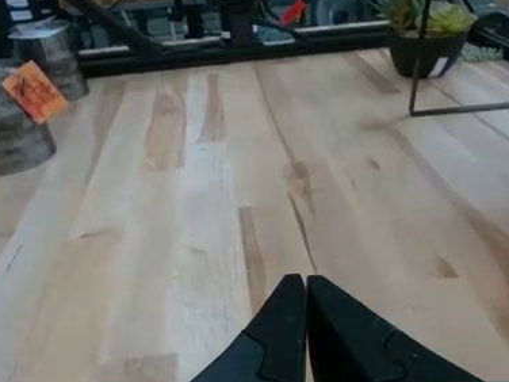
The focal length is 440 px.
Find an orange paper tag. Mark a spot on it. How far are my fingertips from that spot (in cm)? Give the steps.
Where the fingertips would meet: pixel (313, 298), depth ≈ 10.9 cm
Orange paper tag: pixel (27, 84), depth ≈ 40.4 cm
Forward = object depth - fingertip depth = 40.4 - 10.9 = 29.5 cm
Right of the fingertips ≈ -23.6 cm
Down from the fingertips ≈ -14.7 cm
Straight-line distance = √(forward² + right² + down²) = √(29.5² + (-23.6)² + (-14.7)²) = 40.5 cm
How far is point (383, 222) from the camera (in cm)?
32.8
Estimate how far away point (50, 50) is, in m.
0.543
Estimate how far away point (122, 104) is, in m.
0.562
